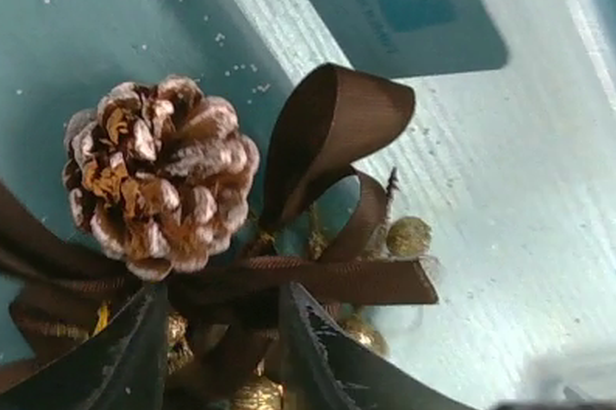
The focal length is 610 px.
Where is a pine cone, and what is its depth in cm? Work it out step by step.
Pixel: (160, 168)
Edge pixels: (107, 96), (214, 253)
Span in pixels = sqrt((214 - 107)**2 + (253 - 96)**2) = 190 px
Physical span ~ 4.1 cm
Depth = focal length * physical span / span in pixels = 610 * 4.1 / 190 = 13.2 cm
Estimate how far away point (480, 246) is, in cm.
20.9
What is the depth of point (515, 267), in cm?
21.6
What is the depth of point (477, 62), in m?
0.109
